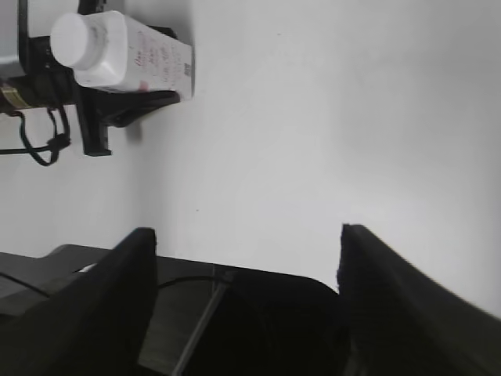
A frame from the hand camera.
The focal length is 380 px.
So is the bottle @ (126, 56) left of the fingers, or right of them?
left
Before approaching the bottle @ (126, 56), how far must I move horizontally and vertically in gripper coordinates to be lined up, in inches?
left 3.6, up 1.2
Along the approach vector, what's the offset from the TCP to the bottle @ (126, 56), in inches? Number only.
8.6
